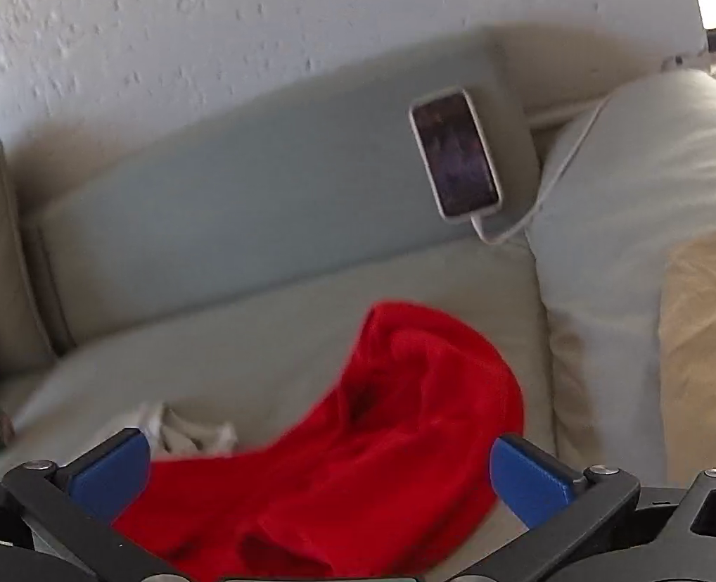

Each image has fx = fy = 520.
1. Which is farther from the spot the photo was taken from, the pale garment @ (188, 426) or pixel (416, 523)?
the pale garment @ (188, 426)
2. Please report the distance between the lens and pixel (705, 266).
30.8 centimeters
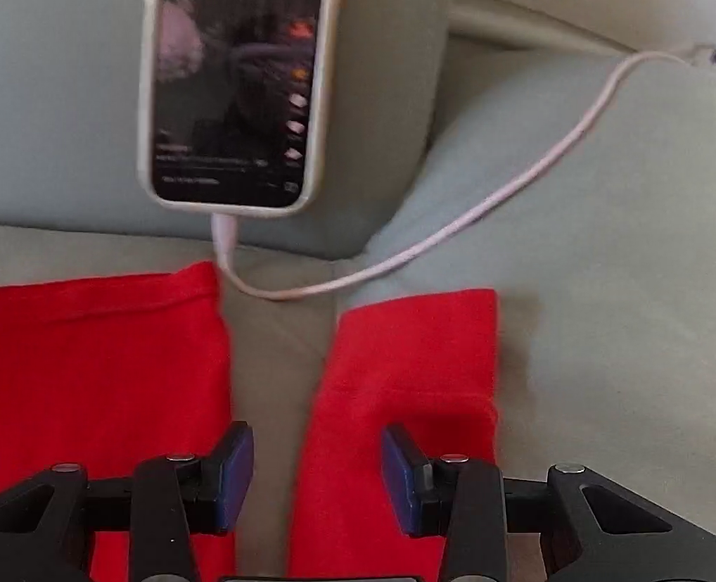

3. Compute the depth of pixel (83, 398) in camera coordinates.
17.6 centimeters
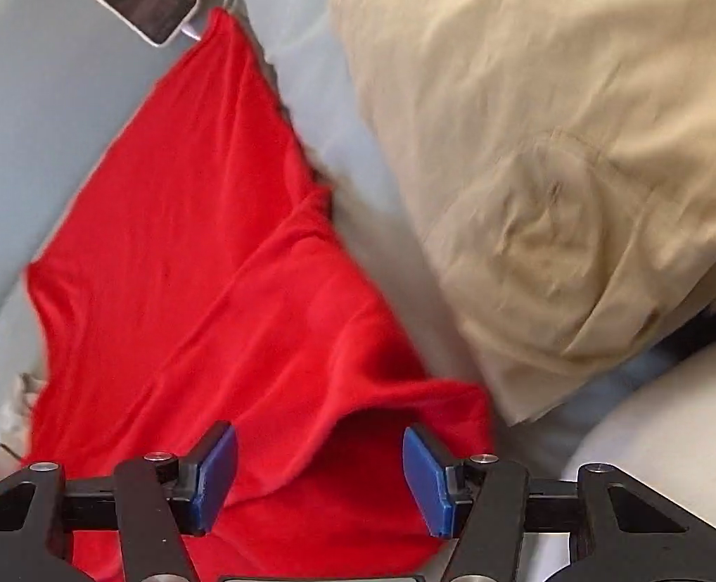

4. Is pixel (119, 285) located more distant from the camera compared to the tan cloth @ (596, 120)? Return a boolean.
true
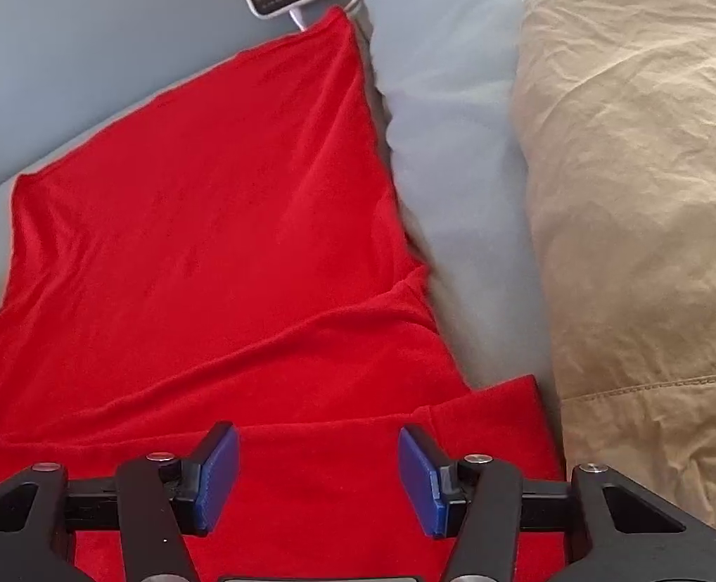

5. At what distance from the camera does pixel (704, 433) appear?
11.8 centimeters
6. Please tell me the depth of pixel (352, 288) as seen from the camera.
27.7 centimeters
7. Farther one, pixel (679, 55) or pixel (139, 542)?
pixel (679, 55)
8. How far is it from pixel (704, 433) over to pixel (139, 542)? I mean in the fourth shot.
13.8 centimeters
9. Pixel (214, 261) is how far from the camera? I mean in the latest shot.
32.7 centimeters
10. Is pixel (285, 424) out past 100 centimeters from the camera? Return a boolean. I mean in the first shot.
false
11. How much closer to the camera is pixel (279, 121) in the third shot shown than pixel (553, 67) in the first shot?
34.4 centimeters
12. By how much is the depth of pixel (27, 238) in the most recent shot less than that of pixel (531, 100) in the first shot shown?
29.1 centimeters
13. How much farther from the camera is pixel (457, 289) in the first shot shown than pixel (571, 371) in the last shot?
41.6 centimeters
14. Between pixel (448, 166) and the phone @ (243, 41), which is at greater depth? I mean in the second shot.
pixel (448, 166)
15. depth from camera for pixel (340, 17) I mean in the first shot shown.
71.5 centimeters
